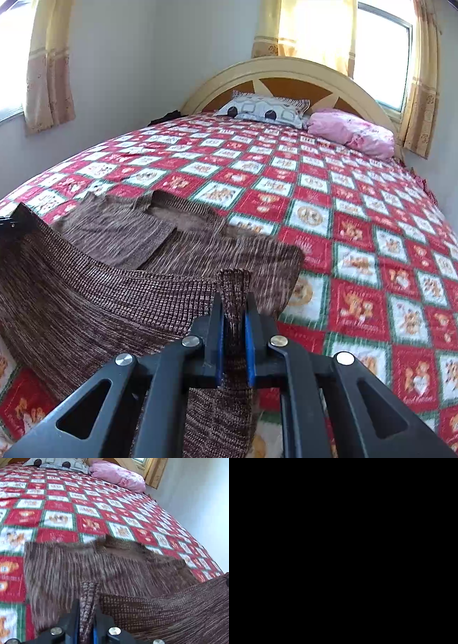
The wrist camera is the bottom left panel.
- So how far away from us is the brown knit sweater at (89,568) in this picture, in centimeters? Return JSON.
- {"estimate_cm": 25}
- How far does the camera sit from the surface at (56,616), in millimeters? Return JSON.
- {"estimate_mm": 135}
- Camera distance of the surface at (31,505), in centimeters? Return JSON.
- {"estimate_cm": 36}
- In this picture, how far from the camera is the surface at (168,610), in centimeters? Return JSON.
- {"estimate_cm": 16}
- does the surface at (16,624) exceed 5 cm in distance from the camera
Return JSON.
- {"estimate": true}
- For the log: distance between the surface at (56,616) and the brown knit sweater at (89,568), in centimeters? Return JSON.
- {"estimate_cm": 12}
